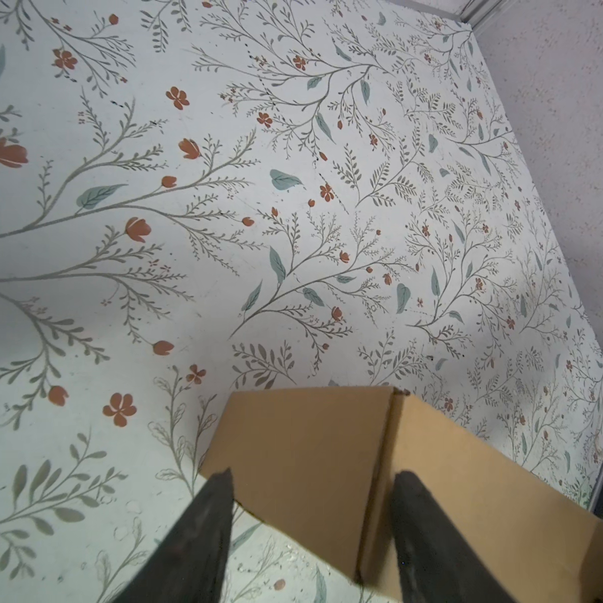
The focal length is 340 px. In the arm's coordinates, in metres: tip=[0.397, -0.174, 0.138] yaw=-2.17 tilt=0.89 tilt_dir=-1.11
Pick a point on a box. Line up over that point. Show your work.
Box: pixel (317, 448)
Spot straight below the gripper: (210, 445)
Error right in the image ≈ 0.009 m
Error up in the image ≈ 0.007 m
Image right, in the arm's axes = (cos(yaw), sin(yaw)) = (cos(-2.17), sin(-2.17)) = (-0.564, -0.826)
Image up, in the arm's axes = (-sin(yaw), cos(yaw)) = (0.826, -0.564)
Move = error right · image right + error up · image up = 0.009 · (-0.564, -0.826) + 0.007 · (0.826, -0.564) = (0.001, -0.011) m
Goal = tip + move = (0.397, -0.174) + (0.001, -0.011) = (0.398, -0.185) m
Distance to move = √(0.001² + (-0.011)²) = 0.011 m
Lined up already (within 0.02 m)? 0.011 < 0.02, so yes
